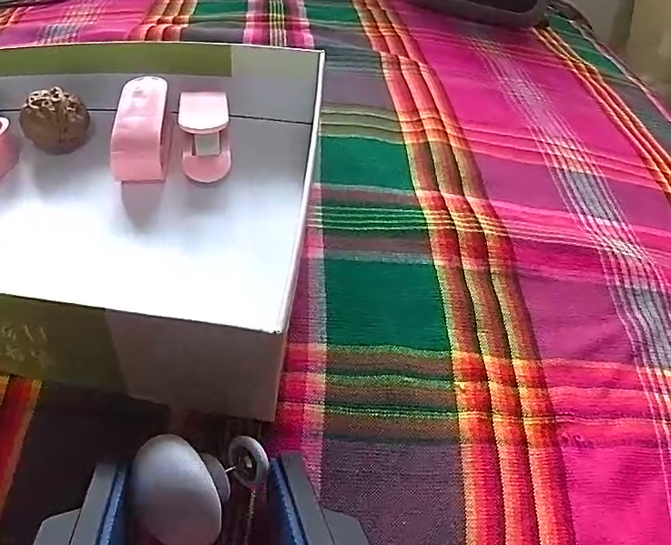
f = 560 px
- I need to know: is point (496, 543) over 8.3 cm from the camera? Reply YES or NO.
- YES
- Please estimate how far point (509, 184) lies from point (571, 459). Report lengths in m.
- The direct distance between point (509, 184) and point (571, 459) works out to 0.123 m.
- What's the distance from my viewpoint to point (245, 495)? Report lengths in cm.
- The z-distance from the camera to point (245, 495) is 12.2 cm.
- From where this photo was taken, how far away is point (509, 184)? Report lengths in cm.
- Point (509, 184) sits 22.8 cm from the camera.
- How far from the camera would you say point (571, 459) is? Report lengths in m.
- The range from the camera to point (571, 459) is 0.139 m.
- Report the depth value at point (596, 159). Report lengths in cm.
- Point (596, 159) is at a depth of 25.8 cm.
